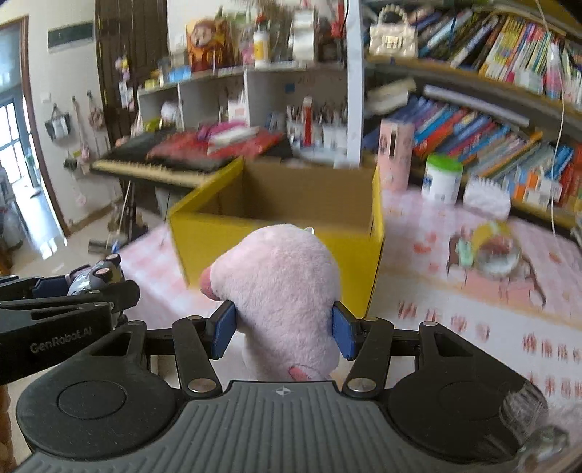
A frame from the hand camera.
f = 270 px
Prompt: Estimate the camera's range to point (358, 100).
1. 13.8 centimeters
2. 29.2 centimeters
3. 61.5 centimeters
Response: 3

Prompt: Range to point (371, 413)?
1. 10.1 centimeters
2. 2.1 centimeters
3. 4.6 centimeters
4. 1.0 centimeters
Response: 3

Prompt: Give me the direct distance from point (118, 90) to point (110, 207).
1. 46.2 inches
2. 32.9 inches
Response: 1

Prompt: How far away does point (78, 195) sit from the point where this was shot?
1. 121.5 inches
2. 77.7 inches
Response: 2

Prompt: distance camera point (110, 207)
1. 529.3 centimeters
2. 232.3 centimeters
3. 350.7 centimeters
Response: 2

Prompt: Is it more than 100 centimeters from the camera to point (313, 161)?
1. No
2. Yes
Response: 1

